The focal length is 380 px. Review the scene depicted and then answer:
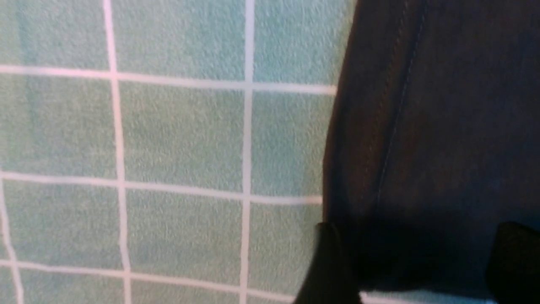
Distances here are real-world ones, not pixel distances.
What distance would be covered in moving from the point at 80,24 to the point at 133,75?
24 mm

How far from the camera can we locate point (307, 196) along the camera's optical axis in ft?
0.46

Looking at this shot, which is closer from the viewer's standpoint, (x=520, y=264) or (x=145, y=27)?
(x=520, y=264)

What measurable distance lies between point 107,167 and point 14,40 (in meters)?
0.05

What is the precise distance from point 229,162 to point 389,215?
60mm

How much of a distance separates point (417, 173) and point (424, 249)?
2.9 cm

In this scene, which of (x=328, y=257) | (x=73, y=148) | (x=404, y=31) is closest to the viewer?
(x=328, y=257)

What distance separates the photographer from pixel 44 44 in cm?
13.2

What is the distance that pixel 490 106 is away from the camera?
0.402ft

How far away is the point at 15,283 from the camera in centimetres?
16.2

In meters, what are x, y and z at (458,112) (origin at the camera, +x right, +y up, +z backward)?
(0.060, 0.014, -0.124)

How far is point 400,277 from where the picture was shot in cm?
14.0

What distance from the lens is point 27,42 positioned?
0.435 feet

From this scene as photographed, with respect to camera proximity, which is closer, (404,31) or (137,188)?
(404,31)

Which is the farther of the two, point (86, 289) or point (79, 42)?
point (86, 289)

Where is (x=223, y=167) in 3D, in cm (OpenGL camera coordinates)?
(-1.8, -0.4, -14.0)

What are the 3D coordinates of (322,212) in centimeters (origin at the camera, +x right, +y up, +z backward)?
(1.9, -2.1, -14.1)

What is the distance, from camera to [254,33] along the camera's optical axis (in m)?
0.13

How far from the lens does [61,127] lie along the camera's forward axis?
14.1cm

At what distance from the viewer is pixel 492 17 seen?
0.12 meters

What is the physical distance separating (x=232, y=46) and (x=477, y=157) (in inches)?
3.52

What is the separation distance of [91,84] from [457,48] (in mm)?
123

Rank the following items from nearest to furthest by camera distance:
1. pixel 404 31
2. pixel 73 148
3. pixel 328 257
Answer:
pixel 328 257 → pixel 404 31 → pixel 73 148
